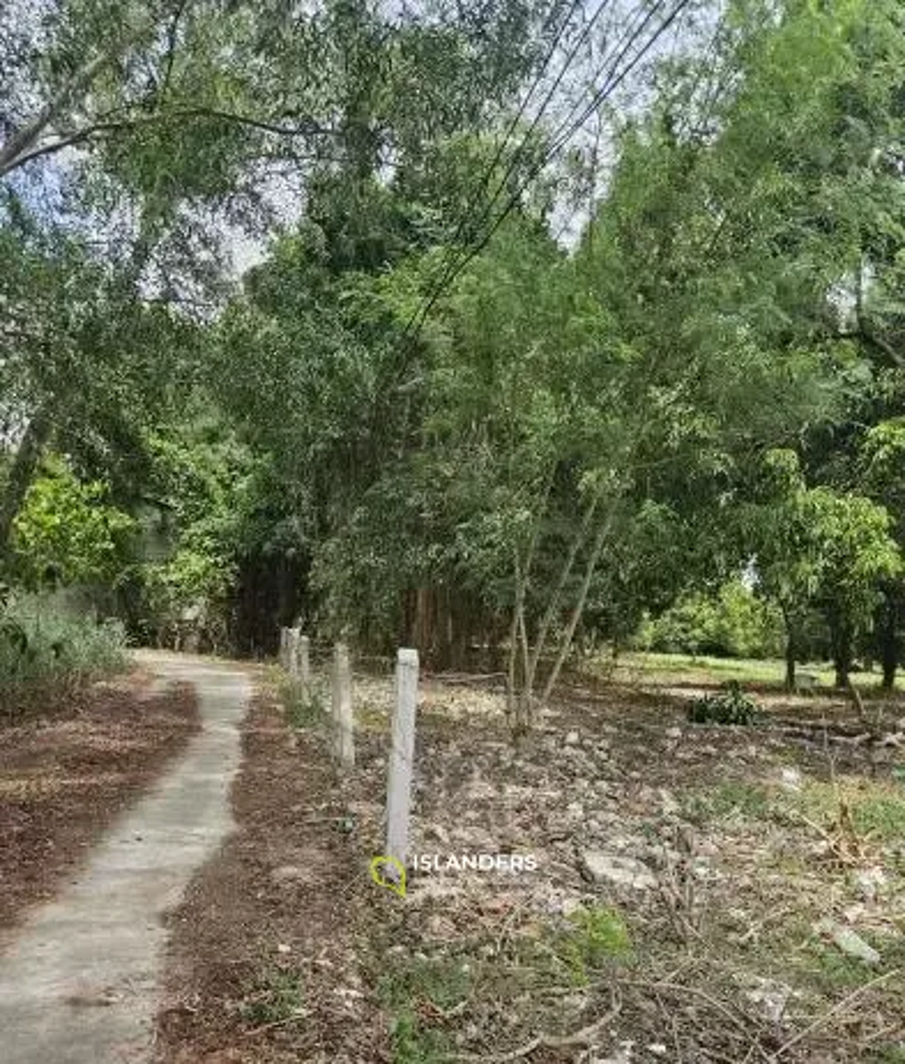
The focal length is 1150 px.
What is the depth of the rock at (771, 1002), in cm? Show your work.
Edges: (747, 990), (785, 1009)
Real span ≈ 16.6 cm
Span in pixels = √((785 - 747)² + (1009 - 990)²) = 42 px
Depth = focal length × real span / span in pixels = 1150 × 16.6 / 42 = 454.5 cm
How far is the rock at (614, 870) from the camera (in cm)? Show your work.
Edges: (582, 864), (656, 879)
Real span ≈ 38.9 cm
Span in pixels = √((656 - 582)² + (879 - 864)²) = 76 px
Depth = focal length × real span / span in pixels = 1150 × 38.9 / 76 = 588.6 cm
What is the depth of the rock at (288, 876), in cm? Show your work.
Edges: (270, 875), (311, 874)
Real span ≈ 20.1 cm
Span in pixels = √((311 - 270)² + (875 - 874)²) = 41 px
Depth = focal length × real span / span in pixels = 1150 × 20.1 / 41 = 563.8 cm
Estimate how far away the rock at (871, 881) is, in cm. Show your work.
Edges: (870, 866), (870, 900)
Real span ≈ 18.6 cm
Span in pixels = 900 - 866 = 34 px
Depth = focal length × real span / span in pixels = 1150 × 18.6 / 34 = 629.1 cm
